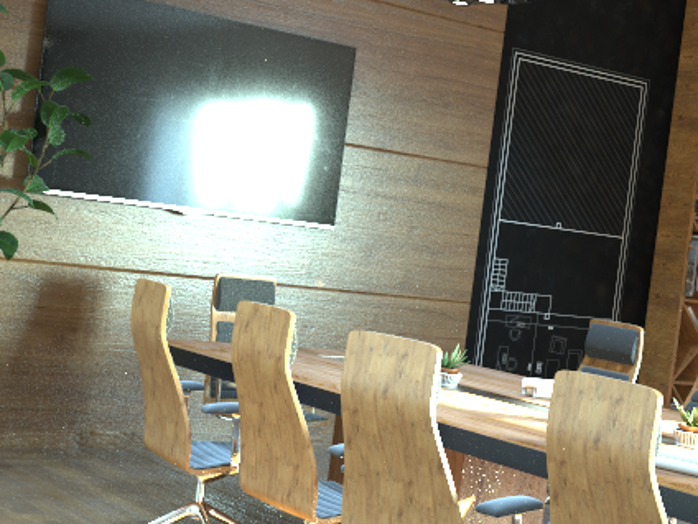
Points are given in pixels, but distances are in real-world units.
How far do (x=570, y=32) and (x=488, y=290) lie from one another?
1.97 meters

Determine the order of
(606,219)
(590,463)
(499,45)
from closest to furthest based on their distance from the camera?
1. (590,463)
2. (499,45)
3. (606,219)

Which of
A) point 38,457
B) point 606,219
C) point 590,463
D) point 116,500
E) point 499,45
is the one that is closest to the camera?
point 590,463

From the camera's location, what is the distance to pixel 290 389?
512 centimetres

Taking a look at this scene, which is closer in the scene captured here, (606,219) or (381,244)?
(381,244)

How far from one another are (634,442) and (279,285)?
221 inches

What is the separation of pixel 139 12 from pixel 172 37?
24 cm

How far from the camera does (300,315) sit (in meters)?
9.26

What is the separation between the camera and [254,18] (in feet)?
29.2

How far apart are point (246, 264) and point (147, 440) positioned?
2828 mm

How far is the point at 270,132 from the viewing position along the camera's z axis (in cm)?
895

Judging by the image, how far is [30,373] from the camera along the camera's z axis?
8.31 metres

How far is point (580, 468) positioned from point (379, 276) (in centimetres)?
575

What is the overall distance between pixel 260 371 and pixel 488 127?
198 inches

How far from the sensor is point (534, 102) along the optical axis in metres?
10.3

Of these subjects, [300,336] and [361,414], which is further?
[300,336]

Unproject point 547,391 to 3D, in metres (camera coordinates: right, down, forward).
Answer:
(0.87, 0.57, 6.37)

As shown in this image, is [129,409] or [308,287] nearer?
[129,409]

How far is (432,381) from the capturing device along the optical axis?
4256mm

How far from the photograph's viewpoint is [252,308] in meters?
5.34

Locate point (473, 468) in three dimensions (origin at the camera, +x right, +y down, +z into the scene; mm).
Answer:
(517, 858, 6022)

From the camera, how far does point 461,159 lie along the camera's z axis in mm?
9860

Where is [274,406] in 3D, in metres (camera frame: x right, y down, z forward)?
(-0.27, 0.52, 5.27)
